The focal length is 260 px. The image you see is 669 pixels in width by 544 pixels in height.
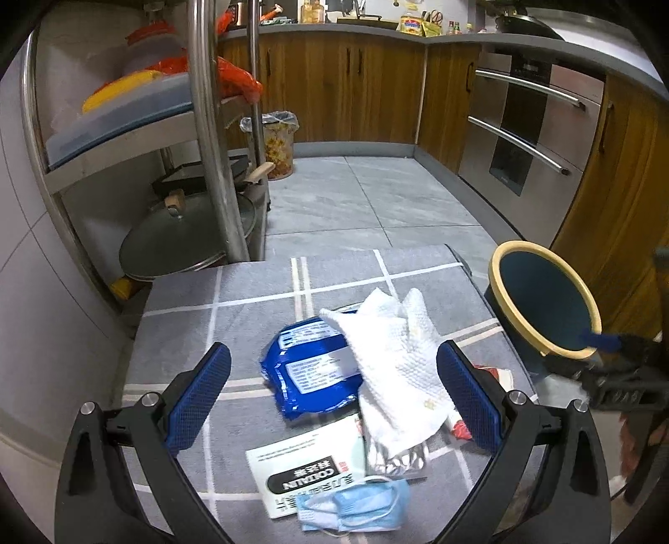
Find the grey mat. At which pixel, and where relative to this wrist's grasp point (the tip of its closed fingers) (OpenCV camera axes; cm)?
(250, 301), offset (-10.9, 0.2, 20.1)

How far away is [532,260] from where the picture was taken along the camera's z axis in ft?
1.300

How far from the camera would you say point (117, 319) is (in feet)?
1.419

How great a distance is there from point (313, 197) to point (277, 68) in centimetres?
74.8

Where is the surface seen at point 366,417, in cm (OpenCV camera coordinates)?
(3.1, 12.6, 20.0)

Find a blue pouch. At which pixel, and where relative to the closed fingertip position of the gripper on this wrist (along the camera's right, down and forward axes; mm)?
[309,372], offset (-22, 61, 108)

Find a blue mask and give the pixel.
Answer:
(359, 506)

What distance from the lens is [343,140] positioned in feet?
4.283

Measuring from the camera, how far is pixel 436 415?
0.659ft

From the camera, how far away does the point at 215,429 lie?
20.8 centimetres

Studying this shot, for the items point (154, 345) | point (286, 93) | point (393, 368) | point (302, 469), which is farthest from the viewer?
point (286, 93)

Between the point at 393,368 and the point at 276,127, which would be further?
the point at 276,127

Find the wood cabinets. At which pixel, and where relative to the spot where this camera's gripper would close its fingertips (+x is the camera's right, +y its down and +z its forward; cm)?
(334, 84), offset (1.4, -101.4, 93.2)

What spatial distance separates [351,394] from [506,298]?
24.7cm

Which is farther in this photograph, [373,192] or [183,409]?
[373,192]

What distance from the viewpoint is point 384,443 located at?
0.173 metres

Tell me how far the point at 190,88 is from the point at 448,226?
3.006 ft

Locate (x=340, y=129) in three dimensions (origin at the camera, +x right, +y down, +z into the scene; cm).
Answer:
(4.6, -79.5, 125.8)

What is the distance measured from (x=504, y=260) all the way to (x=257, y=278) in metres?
0.418

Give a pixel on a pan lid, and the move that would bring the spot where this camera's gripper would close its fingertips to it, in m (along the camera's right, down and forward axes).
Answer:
(188, 234), offset (-0.284, -0.114, 0.318)

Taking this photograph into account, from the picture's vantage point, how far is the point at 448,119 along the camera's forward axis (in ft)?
3.198

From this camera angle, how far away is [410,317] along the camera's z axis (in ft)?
0.845
